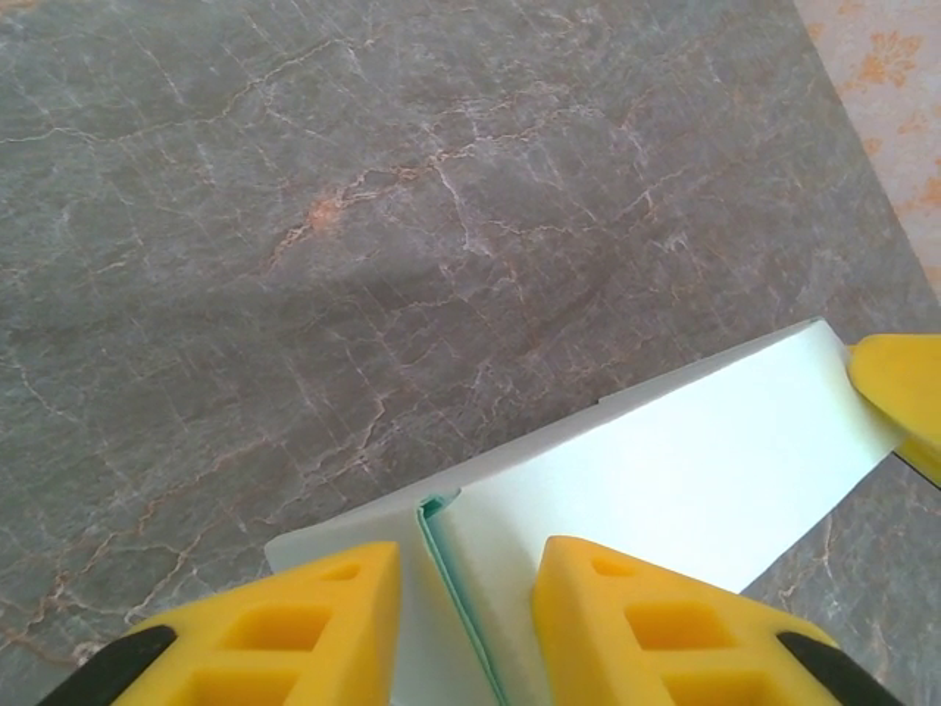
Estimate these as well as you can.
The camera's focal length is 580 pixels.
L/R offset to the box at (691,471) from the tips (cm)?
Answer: 4.6 centimetres to the right
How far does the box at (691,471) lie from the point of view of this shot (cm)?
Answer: about 12.1 centimetres
